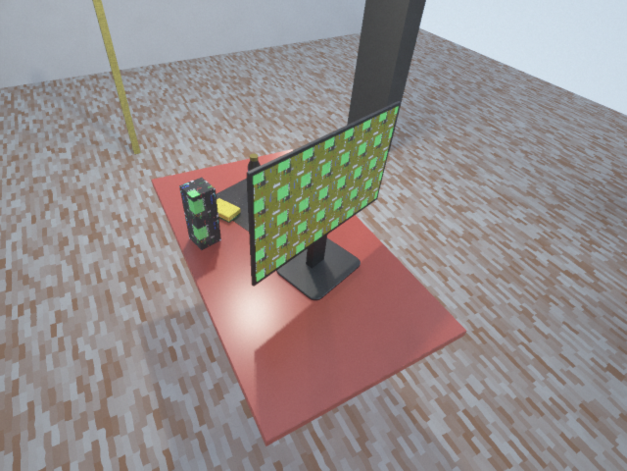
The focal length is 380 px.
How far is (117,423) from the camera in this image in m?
1.374

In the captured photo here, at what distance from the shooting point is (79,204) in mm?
2239

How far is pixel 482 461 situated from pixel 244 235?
3.898ft

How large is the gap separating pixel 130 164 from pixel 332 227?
6.774 ft

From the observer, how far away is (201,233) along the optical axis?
110.3 centimetres

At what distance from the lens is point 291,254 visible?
955 mm

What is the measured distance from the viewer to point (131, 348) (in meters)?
1.592

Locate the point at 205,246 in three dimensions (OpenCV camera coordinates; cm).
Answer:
(-32.8, 3.4, 114.6)

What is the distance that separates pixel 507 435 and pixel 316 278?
3.438ft

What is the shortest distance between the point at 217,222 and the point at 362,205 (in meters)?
0.437

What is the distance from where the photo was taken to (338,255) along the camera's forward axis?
116.2cm

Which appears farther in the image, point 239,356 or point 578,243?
point 578,243

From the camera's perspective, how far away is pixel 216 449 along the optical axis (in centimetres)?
133.7

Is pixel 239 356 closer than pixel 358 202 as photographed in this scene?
Yes

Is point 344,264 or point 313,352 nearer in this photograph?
point 313,352

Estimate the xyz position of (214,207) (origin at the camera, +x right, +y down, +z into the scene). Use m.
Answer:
(-0.285, -0.080, 1.084)

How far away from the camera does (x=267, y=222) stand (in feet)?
2.641
